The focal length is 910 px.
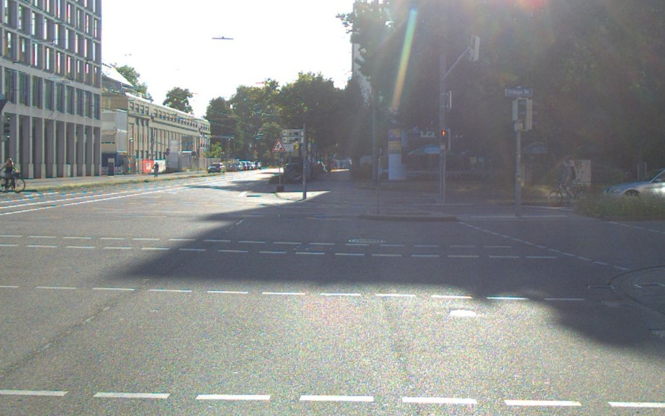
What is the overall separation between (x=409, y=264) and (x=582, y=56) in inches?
1147

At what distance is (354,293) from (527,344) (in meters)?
3.40

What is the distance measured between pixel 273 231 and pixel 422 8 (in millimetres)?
28303

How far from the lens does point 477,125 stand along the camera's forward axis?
4757 cm

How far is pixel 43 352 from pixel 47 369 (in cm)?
53

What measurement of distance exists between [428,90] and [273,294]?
3799 centimetres

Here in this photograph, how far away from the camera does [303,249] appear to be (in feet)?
55.8

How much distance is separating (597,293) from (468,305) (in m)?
2.26

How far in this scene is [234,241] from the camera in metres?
18.2

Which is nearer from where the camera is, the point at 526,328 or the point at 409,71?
the point at 526,328

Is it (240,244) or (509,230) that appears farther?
(509,230)

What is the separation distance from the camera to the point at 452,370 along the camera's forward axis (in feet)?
23.7

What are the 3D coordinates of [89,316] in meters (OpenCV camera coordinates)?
(-2.44, 1.04, 9.35)

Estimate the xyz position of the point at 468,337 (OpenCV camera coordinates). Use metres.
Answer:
(1.29, 1.17, 8.68)

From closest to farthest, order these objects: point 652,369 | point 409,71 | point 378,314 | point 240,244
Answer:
point 652,369 < point 378,314 < point 240,244 < point 409,71

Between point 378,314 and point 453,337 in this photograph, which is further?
point 378,314

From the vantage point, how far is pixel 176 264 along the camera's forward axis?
14.2 metres

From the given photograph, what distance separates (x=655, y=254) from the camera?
16.6 m

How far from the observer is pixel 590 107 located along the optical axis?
148 ft

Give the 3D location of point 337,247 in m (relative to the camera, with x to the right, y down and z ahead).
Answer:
(0.10, 0.71, 17.63)

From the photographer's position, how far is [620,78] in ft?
145

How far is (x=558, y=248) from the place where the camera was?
17.6 metres

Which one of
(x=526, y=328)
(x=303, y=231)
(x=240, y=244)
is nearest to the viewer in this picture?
(x=526, y=328)
